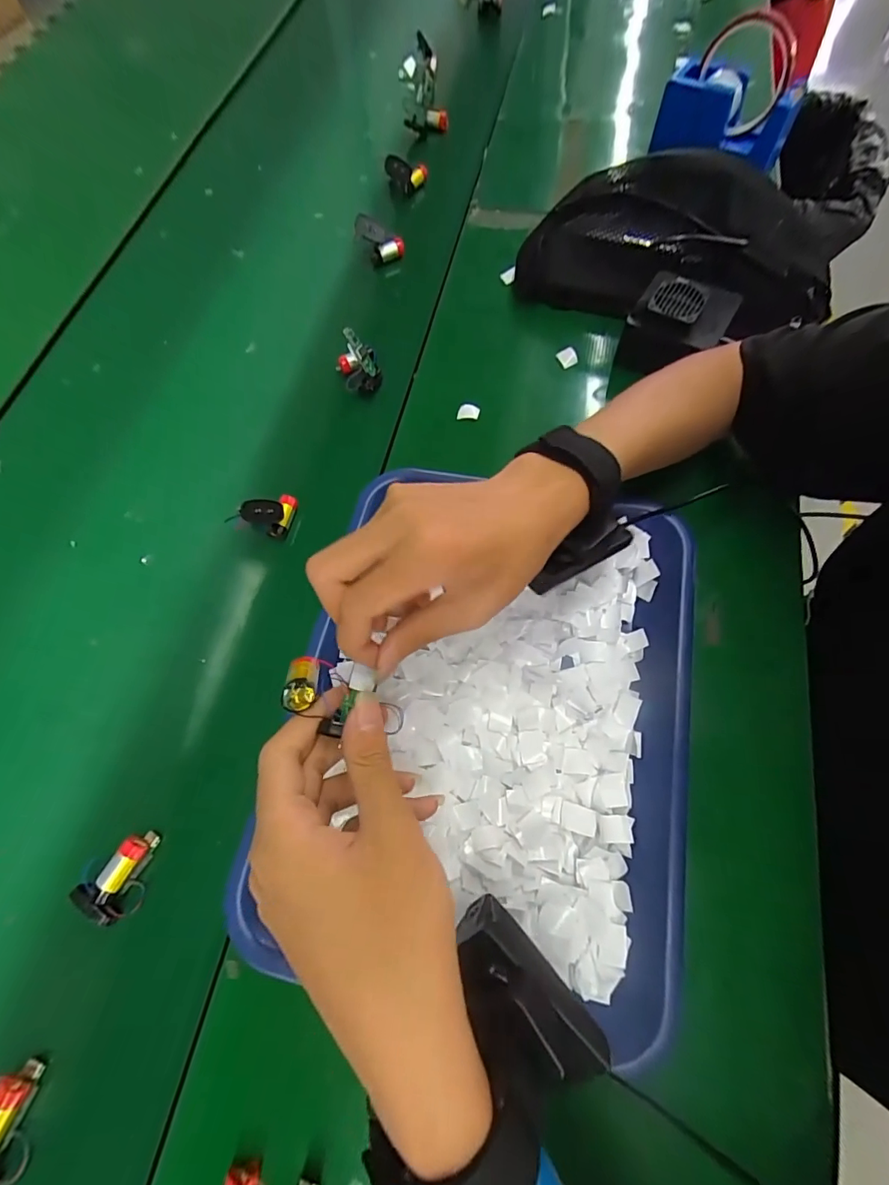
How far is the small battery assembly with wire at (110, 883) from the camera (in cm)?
30.2
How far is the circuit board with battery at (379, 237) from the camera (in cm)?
50.4
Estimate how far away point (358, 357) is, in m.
0.41
